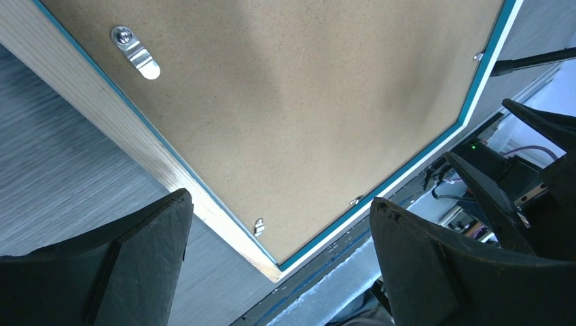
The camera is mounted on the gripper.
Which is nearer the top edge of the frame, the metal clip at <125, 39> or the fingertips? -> the metal clip at <125, 39>
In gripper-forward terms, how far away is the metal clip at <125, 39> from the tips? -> 2.8 cm
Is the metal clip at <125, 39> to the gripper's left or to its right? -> left
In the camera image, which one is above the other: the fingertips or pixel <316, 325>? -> the fingertips
